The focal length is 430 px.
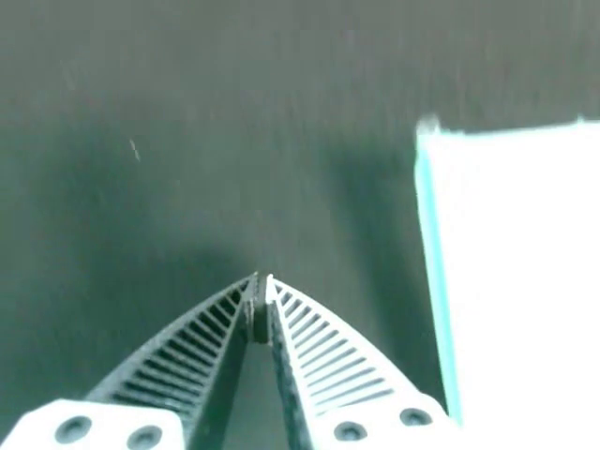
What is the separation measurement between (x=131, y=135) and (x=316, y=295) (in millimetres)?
106

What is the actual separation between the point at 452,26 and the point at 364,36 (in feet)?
0.126

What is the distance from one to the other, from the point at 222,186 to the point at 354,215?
0.181 ft

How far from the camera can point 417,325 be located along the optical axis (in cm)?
15.1

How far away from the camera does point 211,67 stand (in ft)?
0.636

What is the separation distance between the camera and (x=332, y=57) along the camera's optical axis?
0.190m

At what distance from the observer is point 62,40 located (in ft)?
0.677

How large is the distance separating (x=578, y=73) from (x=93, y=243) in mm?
211

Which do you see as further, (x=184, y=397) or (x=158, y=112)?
(x=158, y=112)

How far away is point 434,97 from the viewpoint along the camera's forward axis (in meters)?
0.179

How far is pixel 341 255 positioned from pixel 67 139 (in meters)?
0.131

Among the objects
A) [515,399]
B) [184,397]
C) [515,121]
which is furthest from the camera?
[515,121]

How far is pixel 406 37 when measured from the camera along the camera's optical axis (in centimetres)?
18.9

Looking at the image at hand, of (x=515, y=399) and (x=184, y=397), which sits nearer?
(x=184, y=397)

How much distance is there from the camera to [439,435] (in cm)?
7.4

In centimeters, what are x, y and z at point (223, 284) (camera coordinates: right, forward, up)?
(-2.6, 16.2, -2.5)

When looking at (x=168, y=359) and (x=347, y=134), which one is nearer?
(x=168, y=359)

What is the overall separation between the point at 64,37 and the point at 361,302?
18.7cm

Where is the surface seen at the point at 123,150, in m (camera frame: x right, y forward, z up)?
(-0.072, 0.185, 0.030)

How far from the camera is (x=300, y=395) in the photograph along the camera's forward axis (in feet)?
0.276

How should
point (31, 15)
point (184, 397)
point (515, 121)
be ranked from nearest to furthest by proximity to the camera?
point (184, 397) → point (515, 121) → point (31, 15)

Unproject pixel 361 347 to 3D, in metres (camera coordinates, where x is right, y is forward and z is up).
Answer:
(0.016, 0.096, -0.029)

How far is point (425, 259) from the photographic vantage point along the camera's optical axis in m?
0.159
